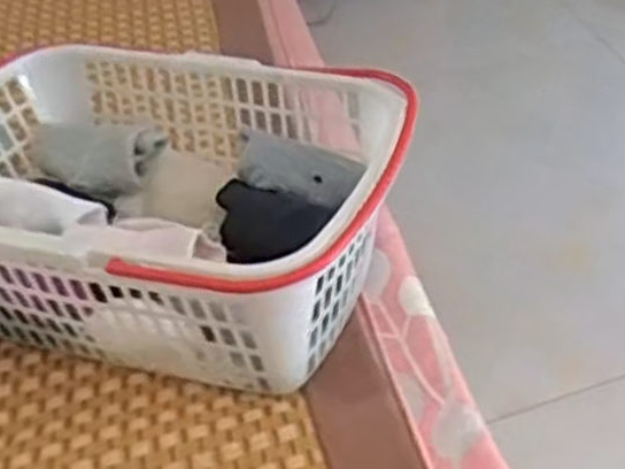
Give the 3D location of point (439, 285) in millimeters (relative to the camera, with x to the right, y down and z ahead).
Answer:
(185, 73, 1290)

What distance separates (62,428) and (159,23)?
1.580 ft

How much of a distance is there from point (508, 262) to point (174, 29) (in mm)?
661

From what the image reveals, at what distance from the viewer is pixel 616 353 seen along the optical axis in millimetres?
1238

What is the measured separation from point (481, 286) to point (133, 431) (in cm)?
85.8

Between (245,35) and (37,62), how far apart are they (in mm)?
280

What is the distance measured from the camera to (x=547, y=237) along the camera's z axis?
1.335 metres

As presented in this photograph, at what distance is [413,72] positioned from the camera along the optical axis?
73.42 inches

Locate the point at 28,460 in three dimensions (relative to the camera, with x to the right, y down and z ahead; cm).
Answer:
(-14.1, 11.2, 50.3)

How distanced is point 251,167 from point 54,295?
0.137 meters

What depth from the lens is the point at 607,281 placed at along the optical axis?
1294 mm

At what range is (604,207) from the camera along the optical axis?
4.539 feet

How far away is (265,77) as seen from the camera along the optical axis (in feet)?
1.866

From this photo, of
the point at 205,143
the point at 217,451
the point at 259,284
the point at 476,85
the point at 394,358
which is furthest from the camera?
the point at 476,85

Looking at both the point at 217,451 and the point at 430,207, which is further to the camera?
the point at 430,207

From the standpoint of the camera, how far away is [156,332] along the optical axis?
1.618ft

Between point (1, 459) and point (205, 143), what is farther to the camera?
point (205, 143)

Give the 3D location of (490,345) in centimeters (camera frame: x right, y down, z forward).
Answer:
(25.3, 15.6, 126.3)

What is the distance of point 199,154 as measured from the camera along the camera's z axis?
623 millimetres

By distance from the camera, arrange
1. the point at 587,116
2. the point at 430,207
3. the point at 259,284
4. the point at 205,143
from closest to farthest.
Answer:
the point at 259,284 < the point at 205,143 < the point at 430,207 < the point at 587,116

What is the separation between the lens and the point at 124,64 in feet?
1.986

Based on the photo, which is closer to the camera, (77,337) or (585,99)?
(77,337)

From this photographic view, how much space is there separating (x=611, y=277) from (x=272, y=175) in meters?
0.875
